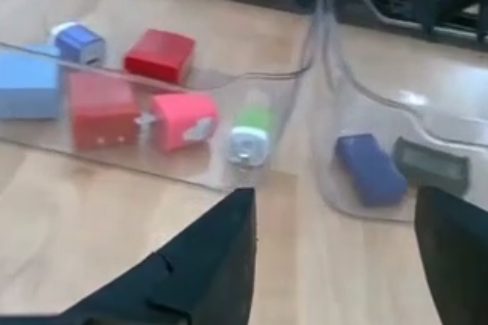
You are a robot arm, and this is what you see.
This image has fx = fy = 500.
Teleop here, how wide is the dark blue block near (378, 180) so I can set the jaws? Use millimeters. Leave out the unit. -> 30
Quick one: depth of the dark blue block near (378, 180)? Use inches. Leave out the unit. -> 13.8
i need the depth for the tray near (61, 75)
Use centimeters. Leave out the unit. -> 29.6
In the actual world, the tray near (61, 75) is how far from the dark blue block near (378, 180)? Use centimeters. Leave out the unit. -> 21.6
